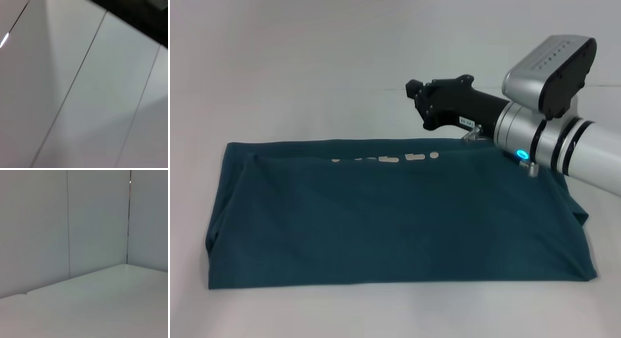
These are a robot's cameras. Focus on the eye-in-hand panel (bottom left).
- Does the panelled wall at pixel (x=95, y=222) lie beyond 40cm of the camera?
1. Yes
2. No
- 1. Yes
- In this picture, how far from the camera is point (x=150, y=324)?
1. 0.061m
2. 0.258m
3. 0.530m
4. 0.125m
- 3. 0.530m
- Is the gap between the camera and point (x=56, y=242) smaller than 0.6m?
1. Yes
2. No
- 2. No
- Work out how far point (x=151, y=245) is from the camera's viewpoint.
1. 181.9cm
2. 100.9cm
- 2. 100.9cm
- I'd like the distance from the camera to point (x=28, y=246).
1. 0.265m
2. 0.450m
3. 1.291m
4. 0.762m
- 4. 0.762m
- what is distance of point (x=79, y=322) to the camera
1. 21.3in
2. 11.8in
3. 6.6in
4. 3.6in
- 1. 21.3in
